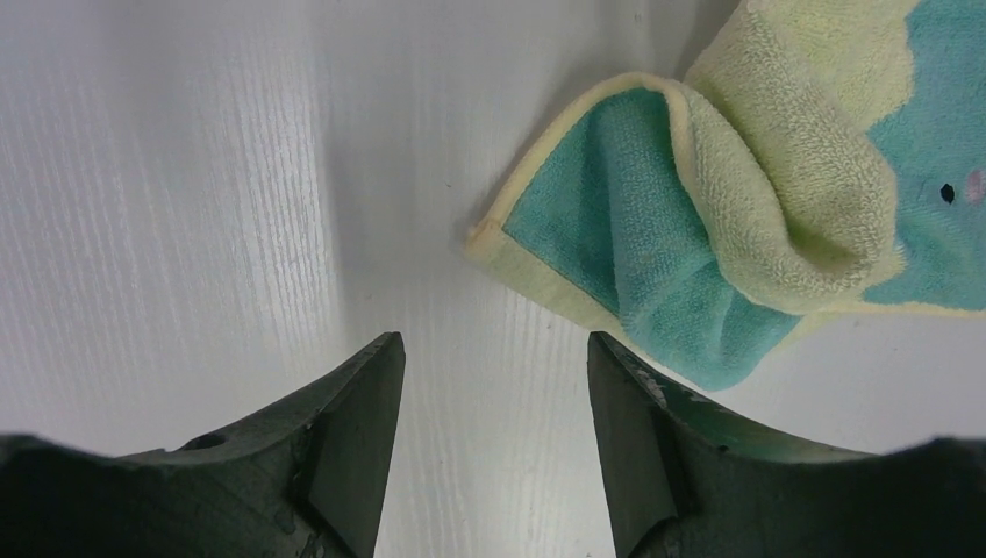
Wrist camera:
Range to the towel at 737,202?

14.4 centimeters

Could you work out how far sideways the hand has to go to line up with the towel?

right by 7.1 centimeters

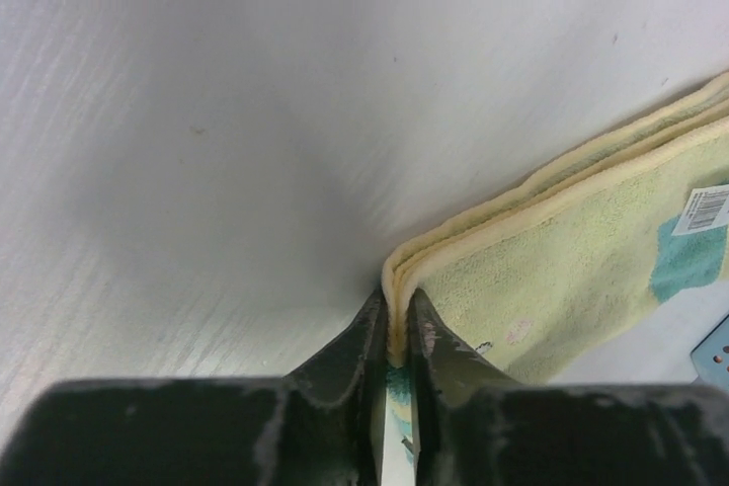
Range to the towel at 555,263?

18.0 centimeters

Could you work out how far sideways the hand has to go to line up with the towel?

right by 6.5 centimeters

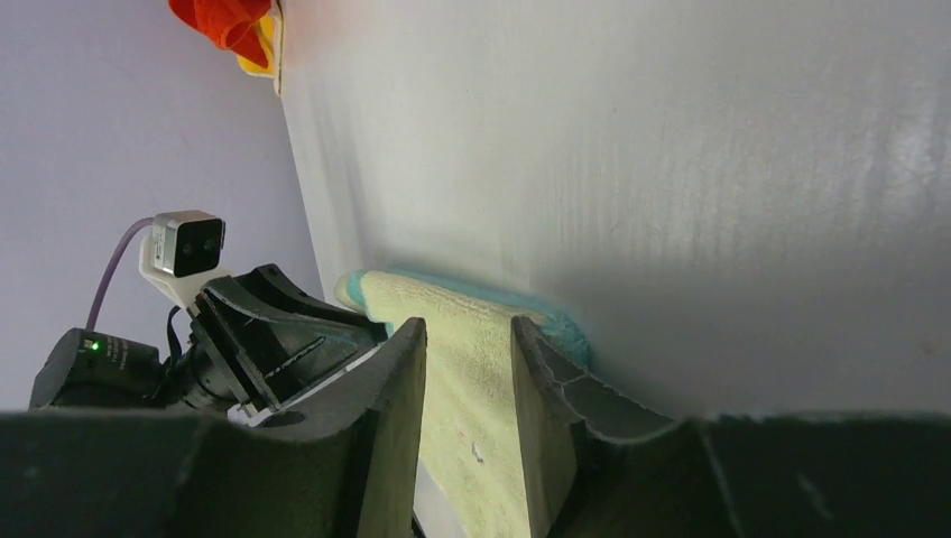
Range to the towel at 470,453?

20.7 centimeters

